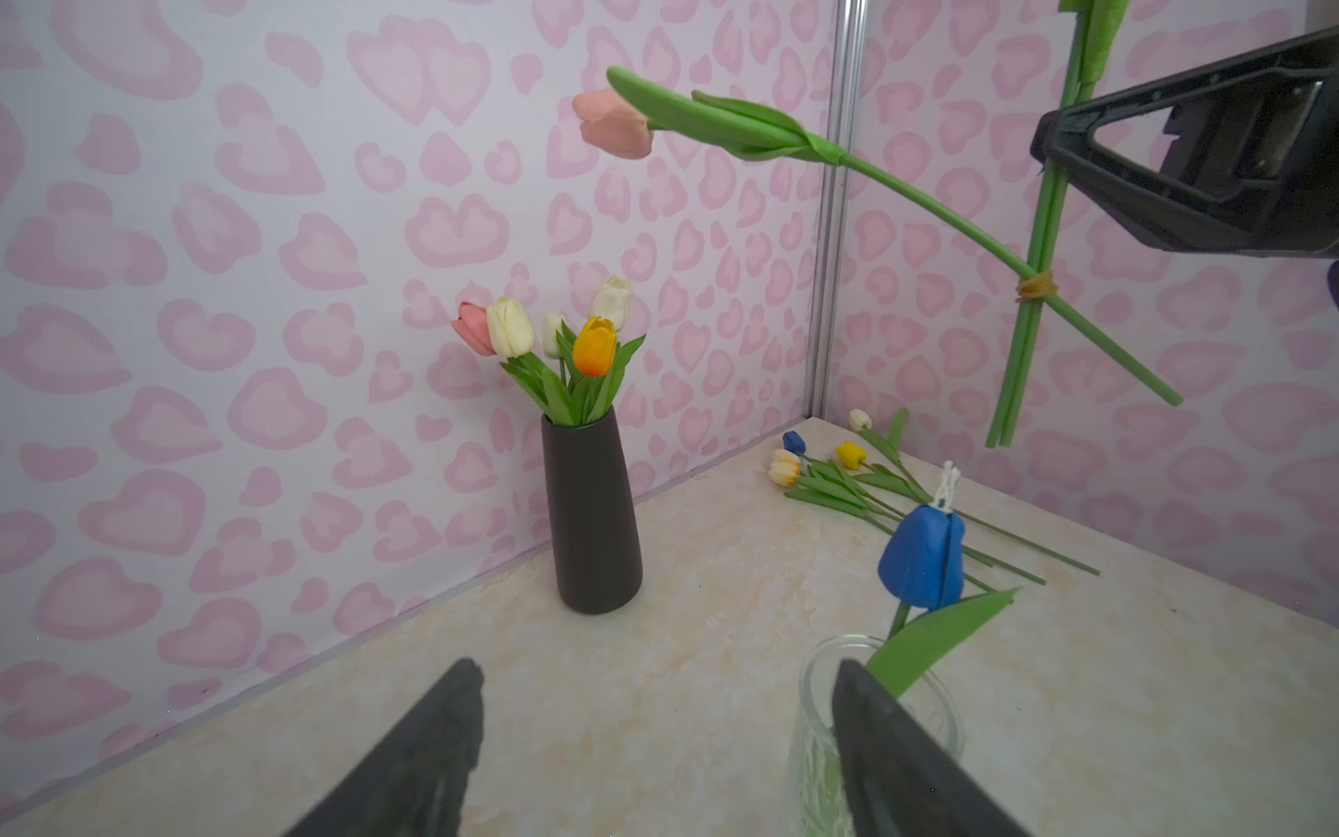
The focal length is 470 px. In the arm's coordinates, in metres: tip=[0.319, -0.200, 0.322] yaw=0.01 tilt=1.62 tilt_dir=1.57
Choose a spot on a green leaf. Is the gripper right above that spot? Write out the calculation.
Green leaf: at (932, 635)
Where the gripper would land: below the image
Error right in the image ≈ 0.116 m
Error up in the image ≈ 0.079 m
Image right, in the arm's axes = (cos(yaw), sin(yaw)) = (cos(0.01), sin(0.01)) = (1.000, 0.010)
Image up, in the arm's axes = (-sin(yaw), cos(yaw)) = (-0.010, 1.000)
Move = error right * image right + error up * image up = 0.116 * (1.000, 0.010) + 0.079 * (-0.010, 1.000) = (0.115, 0.080) m
Goal = tip + move = (0.319, -0.200) + (0.115, 0.080) = (0.434, -0.120) m
Length of the move = sqrt(0.115^2 + 0.080^2) = 0.140 m
Lined up (within 0.02 m)? 0.140 >= 0.02, so no
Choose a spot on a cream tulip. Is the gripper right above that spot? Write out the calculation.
Cream tulip: at (509, 321)
Where the gripper would land: below the image
Error right in the image ≈ -0.104 m
Error up in the image ≈ 0.295 m
Image right, in the arm's axes = (cos(yaw), sin(yaw)) = (cos(0.01), sin(0.01)) = (1.000, 0.010)
Image up, in the arm's axes = (-sin(yaw), cos(yaw)) = (-0.010, 1.000)
Move = error right * image right + error up * image up = -0.104 * (1.000, 0.010) + 0.295 * (-0.010, 1.000) = (-0.107, 0.294) m
Goal = tip + move = (0.319, -0.200) + (-0.107, 0.294) = (0.212, 0.094) m
Length of the move = sqrt((-0.107)^2 + 0.294^2) = 0.313 m
Lined up (within 0.02 m)? 0.313 >= 0.02, so no
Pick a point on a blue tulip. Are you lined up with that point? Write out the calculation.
Blue tulip: at (923, 553)
Where the gripper would land: below the image
Error right in the image ≈ 0.118 m
Error up in the image ≈ 0.097 m
Image right, in the arm's axes = (cos(yaw), sin(yaw)) = (cos(0.01), sin(0.01)) = (1.000, 0.010)
Image up, in the arm's axes = (-sin(yaw), cos(yaw)) = (-0.010, 1.000)
Move = error right * image right + error up * image up = 0.118 * (1.000, 0.010) + 0.097 * (-0.010, 1.000) = (0.117, 0.098) m
Goal = tip + move = (0.319, -0.200) + (0.117, 0.098) = (0.436, -0.102) m
Length of the move = sqrt(0.117^2 + 0.098^2) = 0.153 m
Lined up (within 0.02 m)? 0.153 >= 0.02, so no
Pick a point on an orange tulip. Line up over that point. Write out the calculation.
Orange tulip: at (597, 341)
Where the gripper would land: below the image
Error right in the image ≈ -0.035 m
Error up in the image ≈ 0.273 m
Image right, in the arm's axes = (cos(yaw), sin(yaw)) = (cos(0.01), sin(0.01)) = (1.000, 0.010)
Image up, in the arm's axes = (-sin(yaw), cos(yaw)) = (-0.010, 1.000)
Move = error right * image right + error up * image up = -0.035 * (1.000, 0.010) + 0.273 * (-0.010, 1.000) = (-0.038, 0.273) m
Goal = tip + move = (0.319, -0.200) + (-0.038, 0.273) = (0.281, 0.073) m
Length of the move = sqrt((-0.038)^2 + 0.273^2) = 0.276 m
Already lined up (within 0.02 m)? 0.276 >= 0.02, so no
